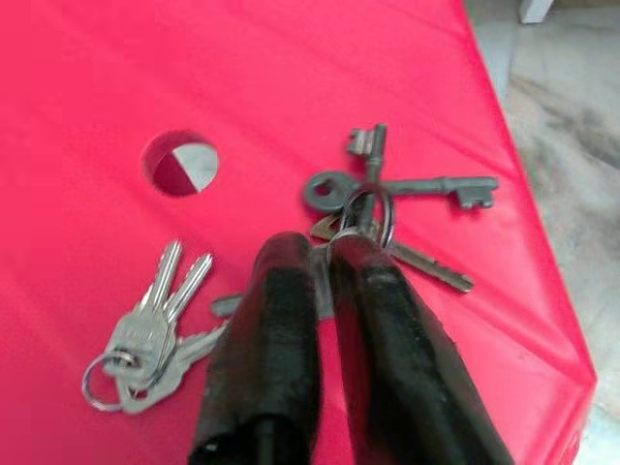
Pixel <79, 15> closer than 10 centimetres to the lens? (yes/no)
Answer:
No
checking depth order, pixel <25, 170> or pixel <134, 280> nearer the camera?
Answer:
Pixel <134, 280>
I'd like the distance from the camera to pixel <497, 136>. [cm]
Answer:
14.9 centimetres
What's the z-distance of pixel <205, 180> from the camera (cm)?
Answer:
15.9 centimetres
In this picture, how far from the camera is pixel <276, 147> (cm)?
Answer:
15.5 centimetres
